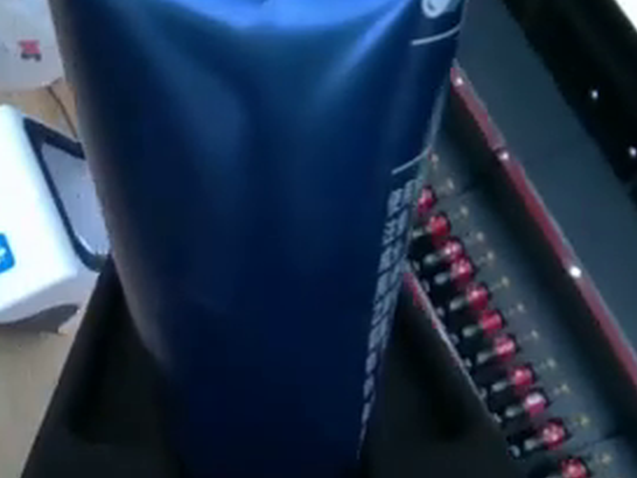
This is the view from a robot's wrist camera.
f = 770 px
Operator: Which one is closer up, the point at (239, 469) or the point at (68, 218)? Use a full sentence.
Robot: In the depth comparison of the point at (239, 469) and the point at (68, 218), the closer one is the point at (239, 469).
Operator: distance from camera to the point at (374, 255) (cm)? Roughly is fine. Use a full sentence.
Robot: The z-distance from the camera to the point at (374, 255) is 6cm.
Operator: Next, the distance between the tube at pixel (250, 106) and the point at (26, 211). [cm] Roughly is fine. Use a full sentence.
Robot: A string stretched from the tube at pixel (250, 106) to the point at (26, 211) would measure 32cm.
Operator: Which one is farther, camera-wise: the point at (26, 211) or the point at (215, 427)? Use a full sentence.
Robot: Depth comparison of the point at (26, 211) and the point at (215, 427): the farther is the point at (26, 211).
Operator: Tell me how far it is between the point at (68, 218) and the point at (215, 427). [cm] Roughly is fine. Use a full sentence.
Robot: Going straight from the point at (68, 218) to the point at (215, 427) covers 31cm.
